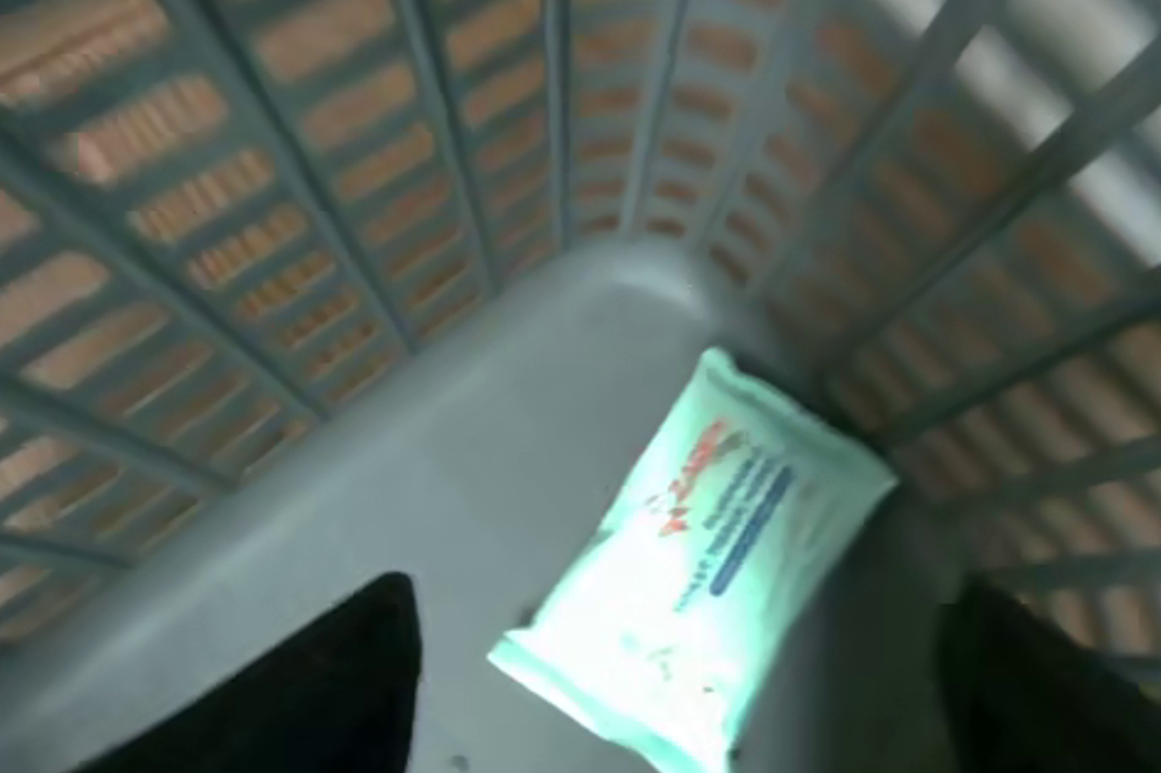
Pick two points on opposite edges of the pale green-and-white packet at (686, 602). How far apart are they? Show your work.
True span: about 12.5 cm
Endpoints: (598, 734), (813, 414)
Span in pixels = sqrt((813 - 598)^2 + (734 - 414)^2) = 386 px
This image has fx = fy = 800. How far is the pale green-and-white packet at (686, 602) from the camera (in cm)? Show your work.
Depth = focal length * true span / span in pixels = 800 * 12.5 / 386 = 25.9 cm
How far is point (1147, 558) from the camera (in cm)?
21.5
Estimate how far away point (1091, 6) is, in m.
0.148
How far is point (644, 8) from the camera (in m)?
0.201
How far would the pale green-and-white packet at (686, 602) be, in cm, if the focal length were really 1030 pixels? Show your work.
Depth = focal length * true span / span in pixels = 1030 * 12.5 / 386 = 33.4 cm
